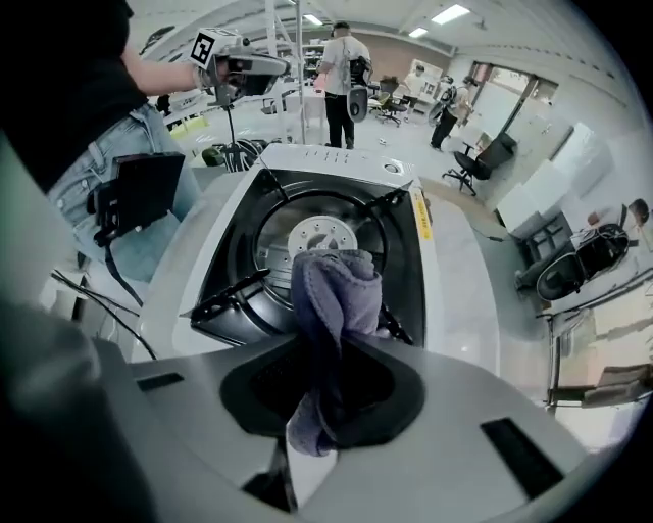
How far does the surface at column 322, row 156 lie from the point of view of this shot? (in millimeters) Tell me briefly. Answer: The surface at column 322, row 156 is at a depth of 209 mm.
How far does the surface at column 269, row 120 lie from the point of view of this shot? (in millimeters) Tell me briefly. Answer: The surface at column 269, row 120 is at a depth of 1284 mm.
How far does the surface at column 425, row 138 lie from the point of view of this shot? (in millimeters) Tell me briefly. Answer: The surface at column 425, row 138 is at a depth of 2685 mm.
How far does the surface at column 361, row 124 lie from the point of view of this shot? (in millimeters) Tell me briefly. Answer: The surface at column 361, row 124 is at a depth of 2723 mm.
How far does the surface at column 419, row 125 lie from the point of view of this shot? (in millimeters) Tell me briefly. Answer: The surface at column 419, row 125 is at a depth of 3088 mm.
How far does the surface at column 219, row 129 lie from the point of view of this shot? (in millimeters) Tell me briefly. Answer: The surface at column 219, row 129 is at a depth of 1289 mm.
